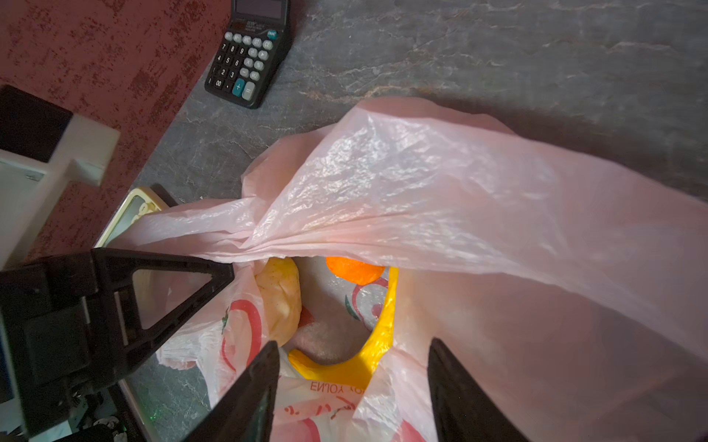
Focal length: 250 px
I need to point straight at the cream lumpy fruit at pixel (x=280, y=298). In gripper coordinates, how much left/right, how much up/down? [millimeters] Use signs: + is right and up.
-55, -63
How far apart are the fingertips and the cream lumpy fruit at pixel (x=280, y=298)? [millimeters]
126
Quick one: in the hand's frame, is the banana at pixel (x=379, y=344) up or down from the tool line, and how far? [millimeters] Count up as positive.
-79
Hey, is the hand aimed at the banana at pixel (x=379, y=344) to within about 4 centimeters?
No
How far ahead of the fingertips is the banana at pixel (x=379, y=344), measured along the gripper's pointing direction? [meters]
0.065
